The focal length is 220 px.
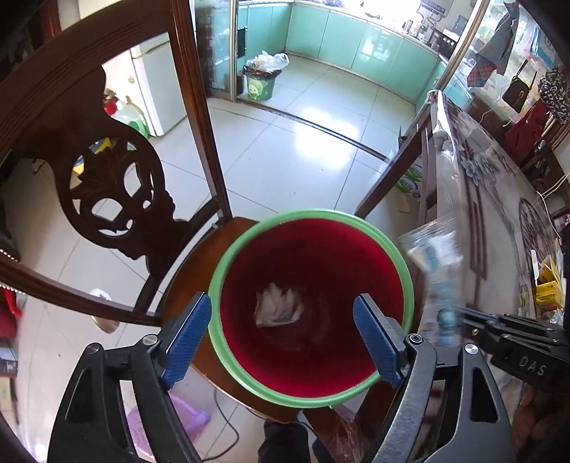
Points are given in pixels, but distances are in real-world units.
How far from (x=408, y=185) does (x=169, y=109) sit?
153.9 centimetres

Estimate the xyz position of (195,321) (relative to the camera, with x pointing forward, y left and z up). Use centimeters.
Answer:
(9.3, 4.1, -4.2)

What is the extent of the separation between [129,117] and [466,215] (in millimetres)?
1545

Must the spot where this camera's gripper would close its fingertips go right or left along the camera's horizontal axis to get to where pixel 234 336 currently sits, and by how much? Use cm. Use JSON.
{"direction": "left", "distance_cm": 5.5}

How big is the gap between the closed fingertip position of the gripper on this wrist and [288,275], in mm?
257

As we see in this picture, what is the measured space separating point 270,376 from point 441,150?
0.461m

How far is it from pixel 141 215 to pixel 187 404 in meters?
0.818

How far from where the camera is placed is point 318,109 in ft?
4.712

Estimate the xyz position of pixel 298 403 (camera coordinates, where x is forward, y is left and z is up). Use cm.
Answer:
(17.4, -1.7, -17.4)

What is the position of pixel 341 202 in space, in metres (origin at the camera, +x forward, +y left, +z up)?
(1.089, -0.310, 0.163)

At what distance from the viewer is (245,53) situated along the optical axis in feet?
4.651

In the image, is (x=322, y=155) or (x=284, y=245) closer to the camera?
(x=284, y=245)

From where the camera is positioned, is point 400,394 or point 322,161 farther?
point 322,161

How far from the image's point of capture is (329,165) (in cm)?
119.0

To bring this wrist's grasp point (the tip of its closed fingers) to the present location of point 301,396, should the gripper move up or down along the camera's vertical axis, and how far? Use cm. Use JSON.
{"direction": "down", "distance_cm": 13.9}

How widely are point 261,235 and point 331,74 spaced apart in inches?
92.10

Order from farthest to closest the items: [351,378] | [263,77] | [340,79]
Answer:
[340,79] > [263,77] > [351,378]

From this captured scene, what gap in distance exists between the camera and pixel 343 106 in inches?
59.52

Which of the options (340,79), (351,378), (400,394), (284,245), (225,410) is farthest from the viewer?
(340,79)

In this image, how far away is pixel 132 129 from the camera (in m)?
0.212

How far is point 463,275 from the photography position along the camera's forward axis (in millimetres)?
179

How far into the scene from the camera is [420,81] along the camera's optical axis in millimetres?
1573

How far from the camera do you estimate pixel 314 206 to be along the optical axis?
105.9cm

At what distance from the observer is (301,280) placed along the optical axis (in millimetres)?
388

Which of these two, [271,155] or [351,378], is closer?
[351,378]

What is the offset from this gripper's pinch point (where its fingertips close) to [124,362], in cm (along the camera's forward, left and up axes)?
(-7.6, 5.7, -1.3)

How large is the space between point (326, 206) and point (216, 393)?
0.991 m
